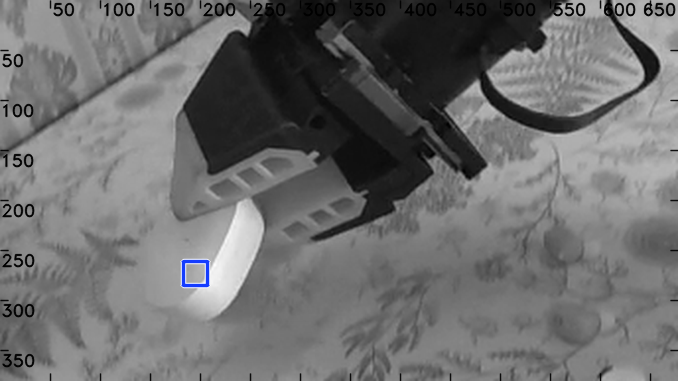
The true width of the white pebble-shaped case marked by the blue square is 4.9 cm.
